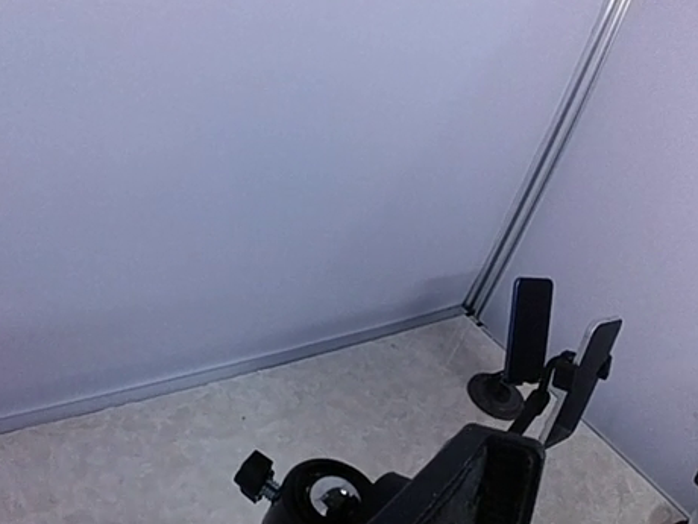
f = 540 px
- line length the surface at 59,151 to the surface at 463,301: 767mm
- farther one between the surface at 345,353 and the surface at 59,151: the surface at 345,353
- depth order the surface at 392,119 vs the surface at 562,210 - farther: the surface at 562,210
